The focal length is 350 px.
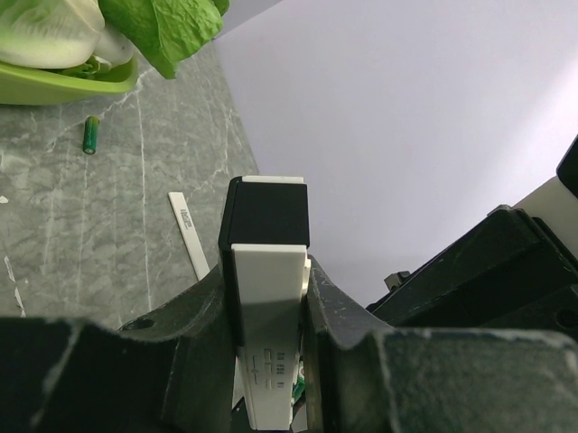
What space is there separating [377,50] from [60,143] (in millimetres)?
682

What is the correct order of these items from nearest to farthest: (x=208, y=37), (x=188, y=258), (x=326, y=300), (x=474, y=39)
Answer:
(x=326, y=300) < (x=208, y=37) < (x=188, y=258) < (x=474, y=39)

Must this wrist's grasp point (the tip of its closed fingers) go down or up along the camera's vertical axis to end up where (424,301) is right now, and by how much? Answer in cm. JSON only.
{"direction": "down", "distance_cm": 2.1}

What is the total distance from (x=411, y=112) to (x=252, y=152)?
0.363 meters

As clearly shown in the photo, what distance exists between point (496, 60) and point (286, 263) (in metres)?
0.816

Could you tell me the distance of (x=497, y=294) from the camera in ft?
0.519

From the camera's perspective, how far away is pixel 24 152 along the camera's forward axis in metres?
0.280

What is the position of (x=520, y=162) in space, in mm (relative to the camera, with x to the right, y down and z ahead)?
(464, -112, 698)

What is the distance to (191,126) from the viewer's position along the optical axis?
0.576 m

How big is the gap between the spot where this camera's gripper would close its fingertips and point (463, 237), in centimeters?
9.1

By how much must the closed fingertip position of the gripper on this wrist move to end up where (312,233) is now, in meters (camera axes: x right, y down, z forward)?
(0.062, 0.016, 0.676)

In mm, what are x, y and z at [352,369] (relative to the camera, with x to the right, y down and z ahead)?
(8, 20, 46)

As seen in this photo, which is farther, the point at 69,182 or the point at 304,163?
the point at 304,163

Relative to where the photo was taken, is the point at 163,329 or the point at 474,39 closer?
the point at 163,329

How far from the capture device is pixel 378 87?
2.544 ft

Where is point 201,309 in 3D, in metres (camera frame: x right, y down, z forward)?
(-0.021, 0.022, 0.086)

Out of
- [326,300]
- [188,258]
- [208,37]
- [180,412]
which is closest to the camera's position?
[180,412]

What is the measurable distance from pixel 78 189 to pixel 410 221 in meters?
0.636

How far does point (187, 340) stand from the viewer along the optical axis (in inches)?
2.44

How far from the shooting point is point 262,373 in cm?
13.5

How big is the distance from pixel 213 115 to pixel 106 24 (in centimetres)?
42.8

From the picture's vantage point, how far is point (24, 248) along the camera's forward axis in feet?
0.828

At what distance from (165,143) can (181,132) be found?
5.9 centimetres

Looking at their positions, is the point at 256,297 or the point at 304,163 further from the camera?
the point at 304,163

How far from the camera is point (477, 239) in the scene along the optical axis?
0.162 meters

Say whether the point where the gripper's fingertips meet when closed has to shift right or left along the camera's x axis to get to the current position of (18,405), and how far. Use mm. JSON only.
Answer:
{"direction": "left", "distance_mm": 17}

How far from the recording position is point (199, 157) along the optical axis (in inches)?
22.15
